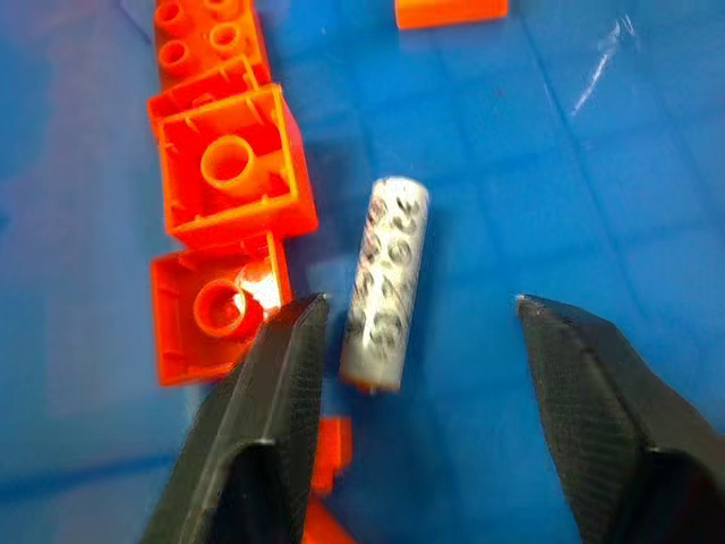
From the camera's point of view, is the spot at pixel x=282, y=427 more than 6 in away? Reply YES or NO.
NO
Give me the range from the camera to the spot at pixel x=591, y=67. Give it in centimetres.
The distance from the camera to the spot at pixel x=591, y=67 is 12.8 cm.
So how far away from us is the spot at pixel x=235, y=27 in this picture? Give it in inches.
From where the picture was taken, the spot at pixel x=235, y=27 is about 5.3 in away.
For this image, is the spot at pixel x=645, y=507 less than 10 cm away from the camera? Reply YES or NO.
YES
